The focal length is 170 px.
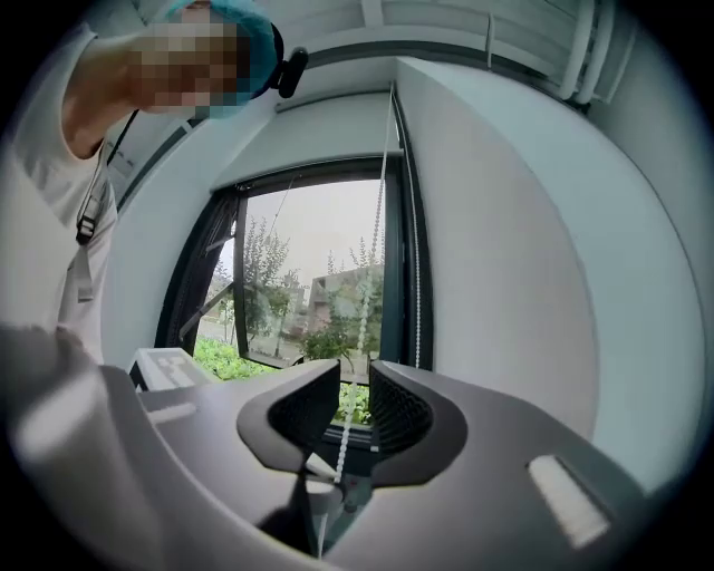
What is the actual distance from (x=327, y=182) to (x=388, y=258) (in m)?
0.441

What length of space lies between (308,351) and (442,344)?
1.788ft

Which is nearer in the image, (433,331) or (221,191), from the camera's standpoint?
(433,331)

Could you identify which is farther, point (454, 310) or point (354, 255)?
point (354, 255)

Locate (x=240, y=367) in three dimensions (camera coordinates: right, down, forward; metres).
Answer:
(-0.652, 0.463, 0.764)

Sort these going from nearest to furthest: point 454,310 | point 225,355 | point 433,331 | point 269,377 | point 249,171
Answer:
point 269,377 → point 454,310 → point 433,331 → point 249,171 → point 225,355

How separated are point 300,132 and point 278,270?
1.961 feet

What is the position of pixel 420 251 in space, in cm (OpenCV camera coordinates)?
(11.0, -5.8, 29.0)

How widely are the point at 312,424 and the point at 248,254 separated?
757 mm

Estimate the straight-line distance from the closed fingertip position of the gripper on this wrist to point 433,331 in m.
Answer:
0.187

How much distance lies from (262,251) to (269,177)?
30.3 centimetres

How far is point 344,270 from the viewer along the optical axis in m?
0.583

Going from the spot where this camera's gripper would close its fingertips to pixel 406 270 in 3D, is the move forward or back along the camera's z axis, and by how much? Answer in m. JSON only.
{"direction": "forward", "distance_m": 0.215}

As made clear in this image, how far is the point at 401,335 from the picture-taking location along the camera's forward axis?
0.938ft

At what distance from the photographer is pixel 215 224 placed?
0.534 meters

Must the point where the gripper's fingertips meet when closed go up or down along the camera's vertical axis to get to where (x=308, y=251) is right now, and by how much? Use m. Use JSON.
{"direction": "up", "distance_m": 0.172}

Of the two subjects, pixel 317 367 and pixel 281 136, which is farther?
pixel 281 136

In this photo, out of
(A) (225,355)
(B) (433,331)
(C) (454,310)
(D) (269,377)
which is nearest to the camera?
(D) (269,377)

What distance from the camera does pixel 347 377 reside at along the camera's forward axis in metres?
0.572

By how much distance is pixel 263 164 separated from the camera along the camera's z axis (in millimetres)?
508

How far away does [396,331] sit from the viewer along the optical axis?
285 millimetres

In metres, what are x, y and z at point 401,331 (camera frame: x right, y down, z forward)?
(0.075, 0.085, 0.288)

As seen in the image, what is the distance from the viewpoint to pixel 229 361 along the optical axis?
2.555 ft

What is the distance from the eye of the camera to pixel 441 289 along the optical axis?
0.758 feet

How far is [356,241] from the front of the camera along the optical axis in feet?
1.876

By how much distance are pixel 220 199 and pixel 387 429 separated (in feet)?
2.830

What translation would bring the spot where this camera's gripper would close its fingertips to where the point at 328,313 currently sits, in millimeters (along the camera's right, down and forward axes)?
(-102, 57, 492)
